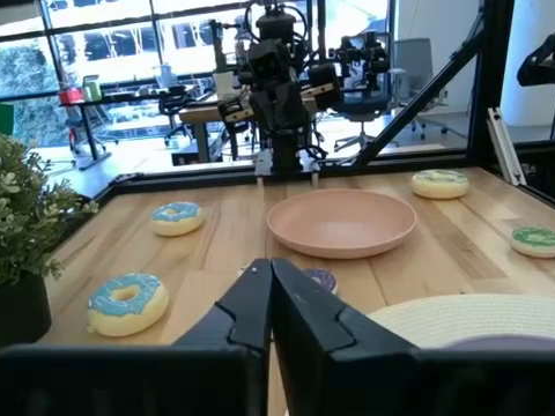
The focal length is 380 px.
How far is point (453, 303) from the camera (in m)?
0.348
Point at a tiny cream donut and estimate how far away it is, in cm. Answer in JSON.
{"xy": [178, 217], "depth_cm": 56.4}
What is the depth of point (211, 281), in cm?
43.5
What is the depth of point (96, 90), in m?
3.938
